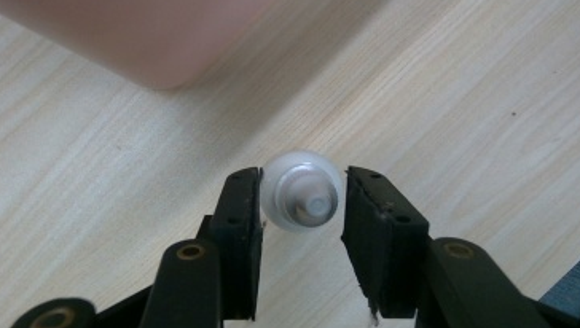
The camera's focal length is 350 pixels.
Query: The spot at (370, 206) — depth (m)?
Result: The camera is 0.085 m from the spot at (370, 206).
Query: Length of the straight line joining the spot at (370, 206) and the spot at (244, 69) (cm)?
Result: approx 11.0 cm
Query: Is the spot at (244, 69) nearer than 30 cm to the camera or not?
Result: yes
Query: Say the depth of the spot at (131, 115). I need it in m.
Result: 0.166 m.
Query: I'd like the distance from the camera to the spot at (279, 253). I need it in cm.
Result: Roughly 17.5 cm.
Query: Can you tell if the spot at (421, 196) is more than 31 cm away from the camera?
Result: no
